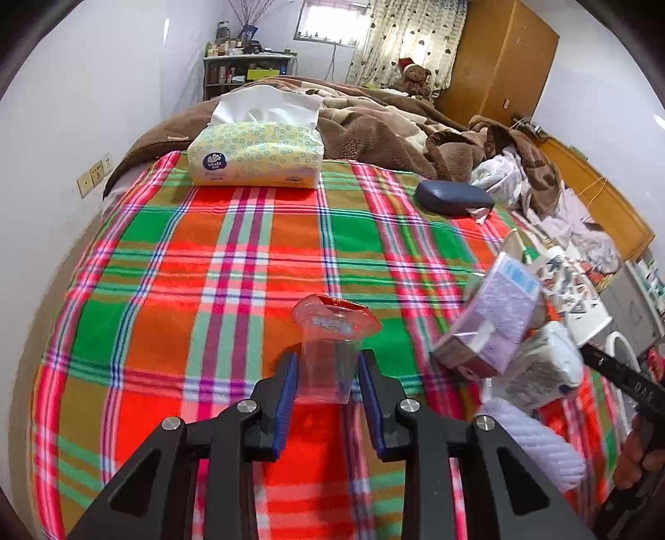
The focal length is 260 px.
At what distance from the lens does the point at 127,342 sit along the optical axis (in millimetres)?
115

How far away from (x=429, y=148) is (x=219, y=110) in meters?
0.478

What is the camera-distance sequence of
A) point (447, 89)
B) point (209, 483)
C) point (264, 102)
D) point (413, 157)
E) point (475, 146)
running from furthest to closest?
point (447, 89) > point (475, 146) > point (413, 157) > point (264, 102) > point (209, 483)

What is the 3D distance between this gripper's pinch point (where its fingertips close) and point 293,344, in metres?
0.024

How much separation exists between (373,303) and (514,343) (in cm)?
9.6

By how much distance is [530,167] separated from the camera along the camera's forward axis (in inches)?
26.23

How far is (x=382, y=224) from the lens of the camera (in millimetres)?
233

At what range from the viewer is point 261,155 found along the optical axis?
21.1cm

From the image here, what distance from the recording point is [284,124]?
220 millimetres

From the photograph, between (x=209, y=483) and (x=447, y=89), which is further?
(x=447, y=89)

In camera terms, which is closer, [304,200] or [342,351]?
[342,351]

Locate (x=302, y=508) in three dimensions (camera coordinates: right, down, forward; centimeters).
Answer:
(-1.3, 10.2, 8.7)

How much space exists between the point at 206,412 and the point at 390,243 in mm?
190

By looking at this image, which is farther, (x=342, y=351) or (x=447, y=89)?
(x=447, y=89)

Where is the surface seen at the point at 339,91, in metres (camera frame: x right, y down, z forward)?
(0.049, -1.023, 1.015)

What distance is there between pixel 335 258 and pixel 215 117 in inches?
8.04

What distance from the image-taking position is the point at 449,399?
5.37 inches

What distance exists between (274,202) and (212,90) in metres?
2.166

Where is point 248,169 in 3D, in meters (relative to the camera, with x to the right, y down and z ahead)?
(-0.077, -0.116, 0.215)

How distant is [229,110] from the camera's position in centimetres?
21.1

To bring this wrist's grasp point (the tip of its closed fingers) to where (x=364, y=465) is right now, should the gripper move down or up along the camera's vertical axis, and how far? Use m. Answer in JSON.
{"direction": "down", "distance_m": 0.053}

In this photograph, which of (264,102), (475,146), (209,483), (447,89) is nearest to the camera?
(209,483)

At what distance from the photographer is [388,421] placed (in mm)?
73

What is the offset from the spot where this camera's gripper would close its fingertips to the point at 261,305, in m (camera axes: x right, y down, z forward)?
(-0.042, -0.026, 0.024)

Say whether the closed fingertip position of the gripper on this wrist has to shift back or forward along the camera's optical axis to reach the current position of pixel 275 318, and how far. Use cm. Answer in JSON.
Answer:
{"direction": "forward", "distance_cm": 2.1}

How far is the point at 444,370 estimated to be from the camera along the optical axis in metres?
0.149
